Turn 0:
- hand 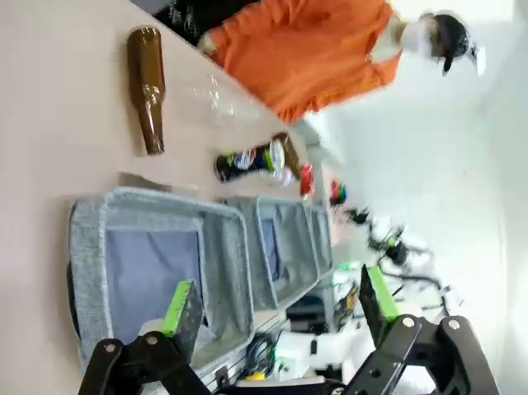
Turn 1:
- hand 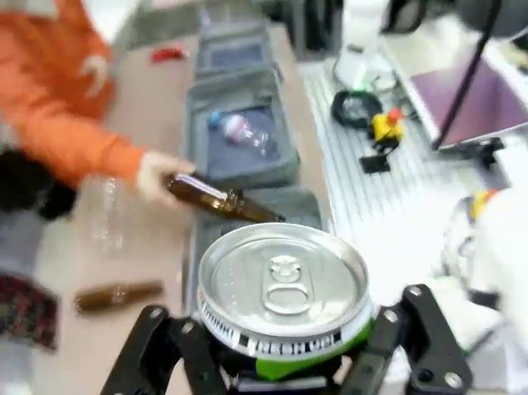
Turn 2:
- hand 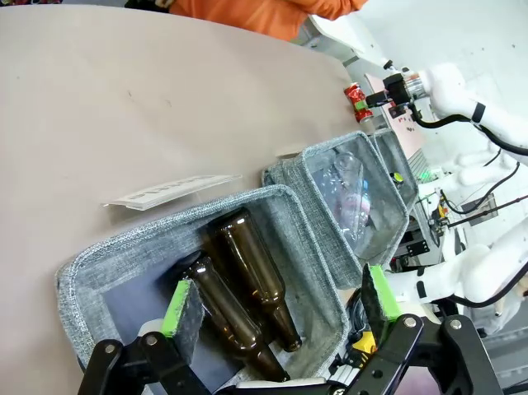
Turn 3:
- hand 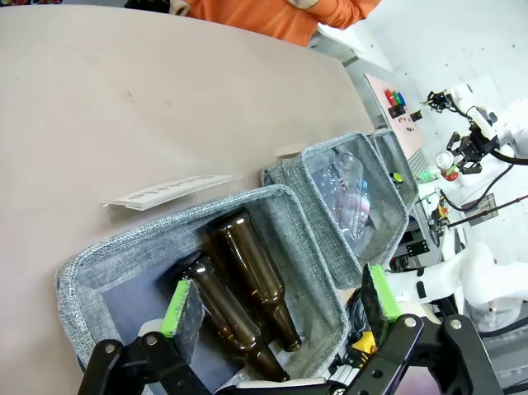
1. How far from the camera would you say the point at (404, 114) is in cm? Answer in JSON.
{"answer_cm": 203.2}
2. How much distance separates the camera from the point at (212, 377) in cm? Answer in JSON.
{"answer_cm": 29.1}
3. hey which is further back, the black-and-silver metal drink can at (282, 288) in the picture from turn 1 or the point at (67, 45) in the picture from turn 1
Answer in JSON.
{"answer": "point at (67, 45) in the picture from turn 1"}
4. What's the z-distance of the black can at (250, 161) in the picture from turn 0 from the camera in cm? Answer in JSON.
{"answer_cm": 56.1}
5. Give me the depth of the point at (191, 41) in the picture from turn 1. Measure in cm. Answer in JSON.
{"answer_cm": 95.5}
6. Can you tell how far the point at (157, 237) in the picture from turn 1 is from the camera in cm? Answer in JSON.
{"answer_cm": 58.4}
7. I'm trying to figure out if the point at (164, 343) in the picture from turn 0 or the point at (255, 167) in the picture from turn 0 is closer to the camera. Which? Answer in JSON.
{"answer": "point at (164, 343) in the picture from turn 0"}
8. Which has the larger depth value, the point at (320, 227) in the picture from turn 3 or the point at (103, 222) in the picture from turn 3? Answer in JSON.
{"answer": "point at (320, 227) in the picture from turn 3"}
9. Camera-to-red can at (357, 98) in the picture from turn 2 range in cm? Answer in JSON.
{"answer_cm": 87.3}
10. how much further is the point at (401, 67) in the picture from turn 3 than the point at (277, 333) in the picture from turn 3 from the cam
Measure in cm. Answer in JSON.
{"answer_cm": 199.2}
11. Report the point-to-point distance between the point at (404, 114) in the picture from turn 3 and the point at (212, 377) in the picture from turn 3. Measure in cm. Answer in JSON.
{"answer_cm": 224.4}
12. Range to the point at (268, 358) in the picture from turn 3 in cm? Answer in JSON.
{"answer_cm": 30.3}
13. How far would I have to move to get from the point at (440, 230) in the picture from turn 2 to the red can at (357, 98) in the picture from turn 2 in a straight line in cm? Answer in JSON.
{"answer_cm": 145.0}
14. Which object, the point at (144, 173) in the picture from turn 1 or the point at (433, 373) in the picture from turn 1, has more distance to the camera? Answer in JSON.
{"answer": "point at (144, 173) in the picture from turn 1"}
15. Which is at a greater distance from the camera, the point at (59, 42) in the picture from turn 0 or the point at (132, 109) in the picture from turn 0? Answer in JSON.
{"answer": "point at (132, 109) in the picture from turn 0"}
